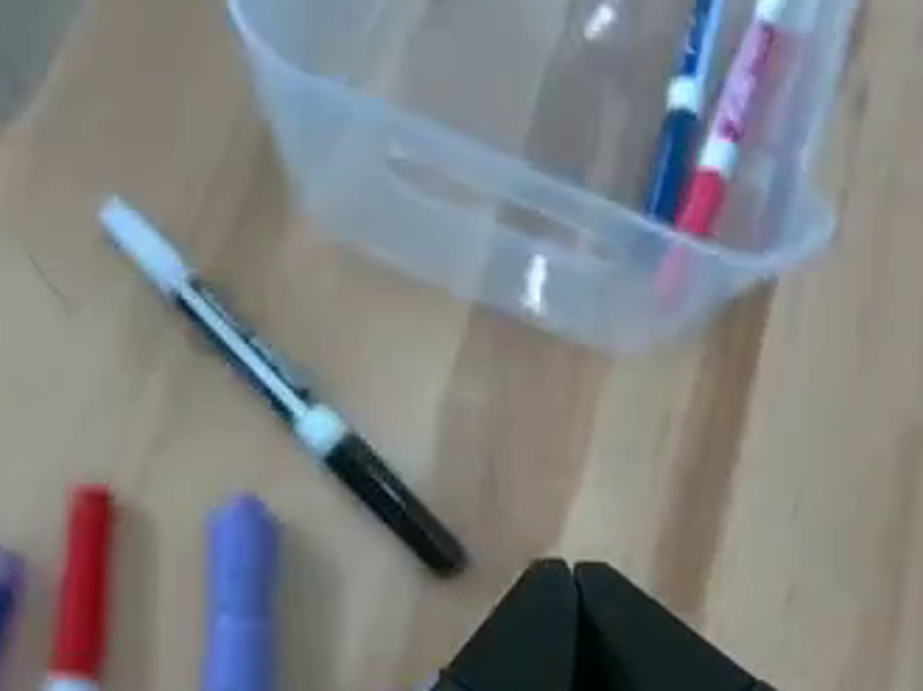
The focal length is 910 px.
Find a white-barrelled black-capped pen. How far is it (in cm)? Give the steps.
Position in the image: (331, 440)
Edges: (102, 208), (459, 570)
Apparent size = sqrt((459 - 102)^2 + (570 - 208)^2) = 508 px
True size: about 13.7 cm
Depth = focal length * true size / apparent size = 910 * 13.7 / 508 = 24.5 cm
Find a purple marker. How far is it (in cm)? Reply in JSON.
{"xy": [244, 530], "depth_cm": 22.3}
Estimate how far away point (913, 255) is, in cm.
29.4
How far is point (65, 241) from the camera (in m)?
0.246
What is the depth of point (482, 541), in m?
0.246
